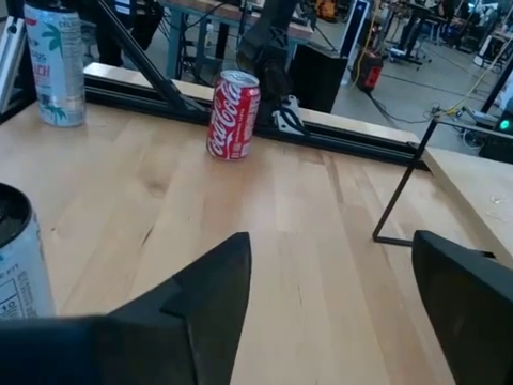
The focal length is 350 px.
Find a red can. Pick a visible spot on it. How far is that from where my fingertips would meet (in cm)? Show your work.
Where the fingertips would meet: at (331, 252), depth ~ 10.9 cm
Red can: at (237, 91), depth ~ 48.4 cm
Ahead = object depth - fingertip depth = 48.4 - 10.9 = 37.5 cm
Right of the fingertips ~ -9.4 cm
Down from the fingertips ~ -16.1 cm
Distance = sqrt(ahead**2 + right**2 + down**2) = sqrt(37.5**2 + (-9.4)**2 + (-16.1)**2) = 41.9 cm
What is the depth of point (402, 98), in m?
3.623
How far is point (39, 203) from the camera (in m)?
0.369
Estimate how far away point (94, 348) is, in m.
0.036
